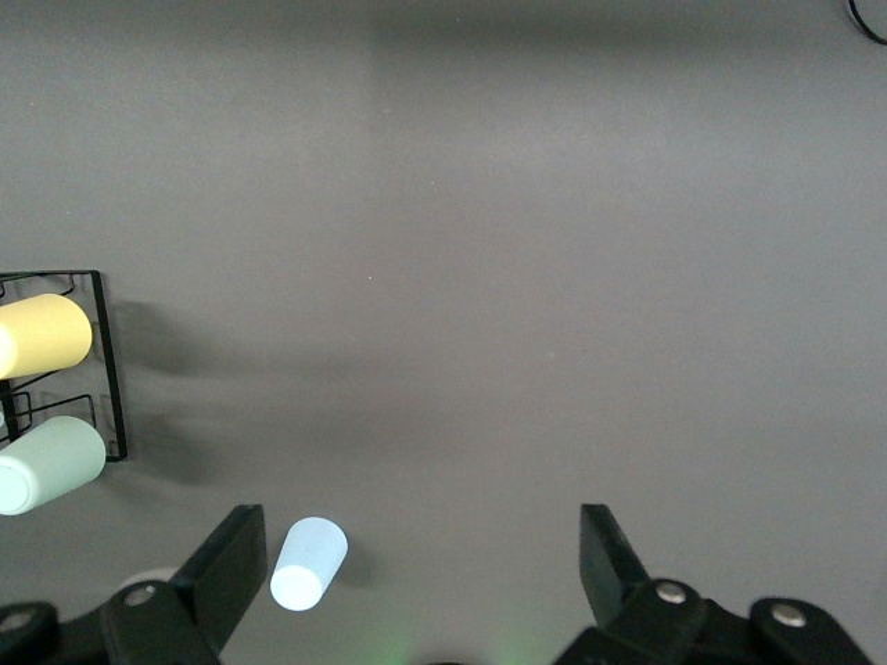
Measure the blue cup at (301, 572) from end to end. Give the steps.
Actual span: about 10.9 cm
Opposite edges: (284, 608), (329, 519)
Span in the image = sqrt((329 - 284)^2 + (608 - 519)^2) = 100 px
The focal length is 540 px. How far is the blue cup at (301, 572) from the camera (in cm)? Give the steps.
Distance = focal length * actual span / span in the image = 540 * 10.9 / 100 = 58.9 cm
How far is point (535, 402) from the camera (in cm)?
61.0
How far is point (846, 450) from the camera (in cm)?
61.1
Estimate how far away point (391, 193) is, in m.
0.558
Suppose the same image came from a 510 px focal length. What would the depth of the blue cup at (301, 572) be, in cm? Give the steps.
Distance = focal length * actual span / span in the image = 510 * 10.9 / 100 = 55.6 cm
